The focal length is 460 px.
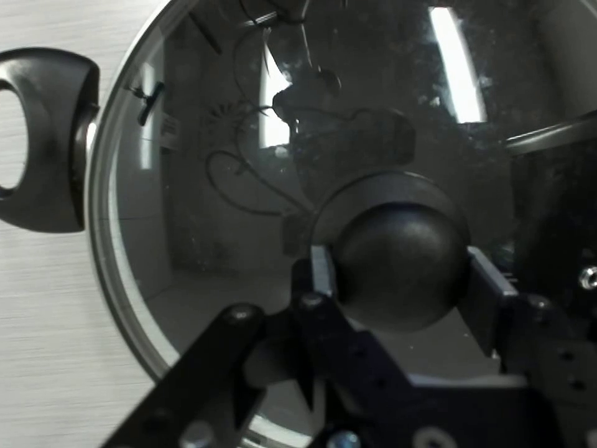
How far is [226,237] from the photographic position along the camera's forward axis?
0.196 m

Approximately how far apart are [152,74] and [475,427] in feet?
0.533

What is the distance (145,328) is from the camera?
20.8 cm

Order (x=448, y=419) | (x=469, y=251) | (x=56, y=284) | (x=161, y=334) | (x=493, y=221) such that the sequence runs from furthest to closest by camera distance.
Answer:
(x=56, y=284) > (x=161, y=334) > (x=493, y=221) > (x=469, y=251) > (x=448, y=419)

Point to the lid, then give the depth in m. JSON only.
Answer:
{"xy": [209, 205], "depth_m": 0.193}

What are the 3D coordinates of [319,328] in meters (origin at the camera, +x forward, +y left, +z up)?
(0.112, -0.005, -0.026)

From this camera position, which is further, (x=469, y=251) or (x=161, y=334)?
(x=161, y=334)

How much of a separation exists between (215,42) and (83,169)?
0.088 metres

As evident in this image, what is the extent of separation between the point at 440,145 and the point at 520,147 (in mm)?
31

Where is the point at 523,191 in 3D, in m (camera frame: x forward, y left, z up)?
(0.183, -0.091, 0.013)

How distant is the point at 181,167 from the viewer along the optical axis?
18.9 cm

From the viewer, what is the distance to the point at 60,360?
36.0 cm

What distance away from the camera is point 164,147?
18.7 centimetres

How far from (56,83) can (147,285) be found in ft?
0.325

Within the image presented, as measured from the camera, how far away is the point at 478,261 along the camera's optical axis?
15.2 cm

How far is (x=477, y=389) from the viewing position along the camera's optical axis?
9.6cm

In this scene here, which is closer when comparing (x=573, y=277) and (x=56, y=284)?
(x=573, y=277)

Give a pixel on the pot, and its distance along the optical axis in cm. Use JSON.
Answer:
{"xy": [50, 136], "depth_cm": 20.7}

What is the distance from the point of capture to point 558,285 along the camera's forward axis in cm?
19.1
